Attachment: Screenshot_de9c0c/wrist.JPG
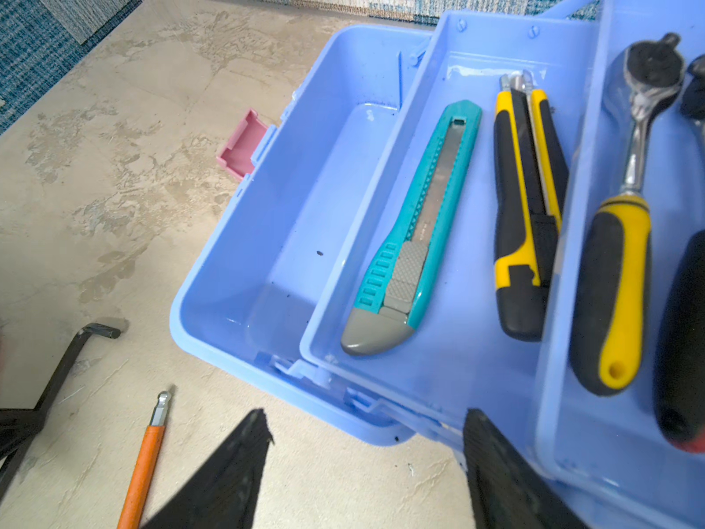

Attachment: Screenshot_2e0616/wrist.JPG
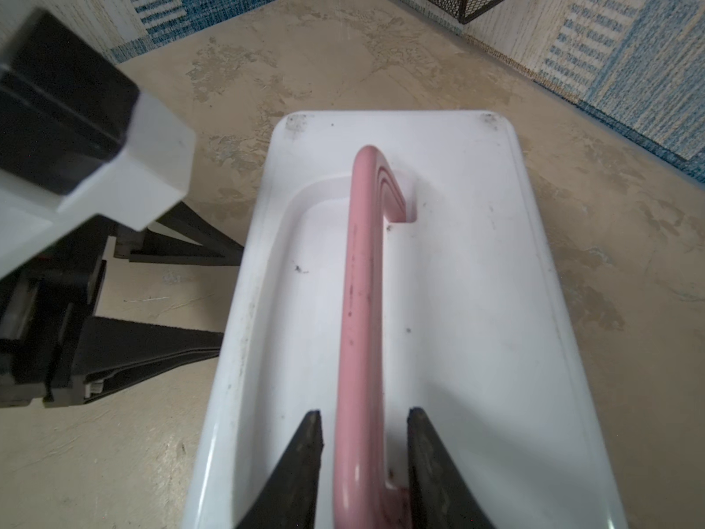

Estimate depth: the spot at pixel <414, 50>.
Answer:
around 16.3 in
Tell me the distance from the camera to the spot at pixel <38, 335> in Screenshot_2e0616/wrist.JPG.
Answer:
around 5.1 in
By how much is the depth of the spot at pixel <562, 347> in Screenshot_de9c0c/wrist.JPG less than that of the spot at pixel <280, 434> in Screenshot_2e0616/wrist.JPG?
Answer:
1.0 in
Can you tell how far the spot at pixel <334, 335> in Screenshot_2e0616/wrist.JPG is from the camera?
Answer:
around 4.9 in
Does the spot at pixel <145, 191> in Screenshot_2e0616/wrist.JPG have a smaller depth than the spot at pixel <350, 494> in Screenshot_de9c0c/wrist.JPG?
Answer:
yes
